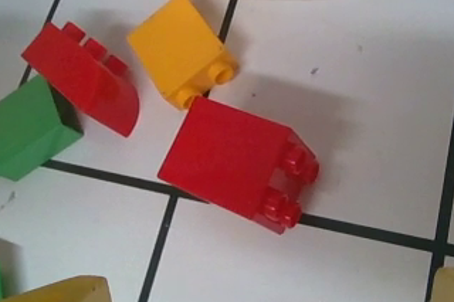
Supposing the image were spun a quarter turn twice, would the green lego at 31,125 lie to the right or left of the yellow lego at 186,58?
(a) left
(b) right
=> b
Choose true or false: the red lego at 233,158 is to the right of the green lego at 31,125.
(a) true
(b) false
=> a
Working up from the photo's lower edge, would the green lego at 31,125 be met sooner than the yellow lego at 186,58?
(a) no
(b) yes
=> b
